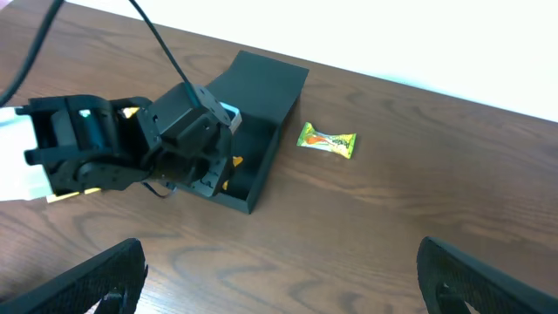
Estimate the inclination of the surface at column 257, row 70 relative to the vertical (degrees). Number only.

89

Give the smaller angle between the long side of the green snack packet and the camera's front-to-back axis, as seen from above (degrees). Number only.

77

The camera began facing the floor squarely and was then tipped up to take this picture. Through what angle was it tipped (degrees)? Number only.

27

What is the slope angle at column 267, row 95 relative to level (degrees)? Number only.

28

